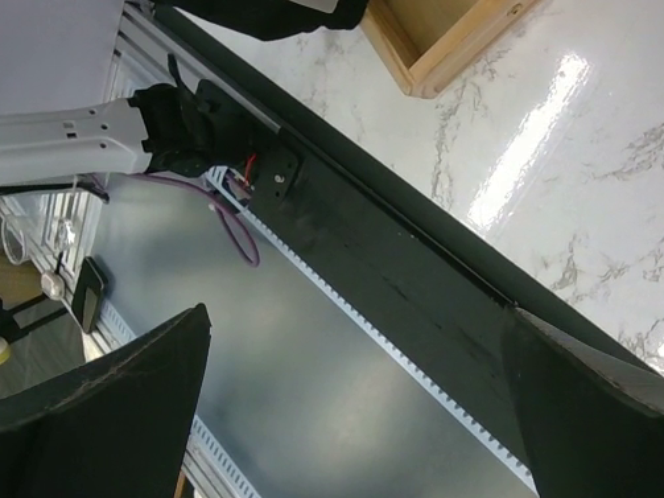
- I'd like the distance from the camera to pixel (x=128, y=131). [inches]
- Approx. 19.6 inches
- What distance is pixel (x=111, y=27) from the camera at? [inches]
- Approx. 30.7 inches
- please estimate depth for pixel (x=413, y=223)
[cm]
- Approx. 52.3 centimeters
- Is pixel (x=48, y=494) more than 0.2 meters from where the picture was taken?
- Nope
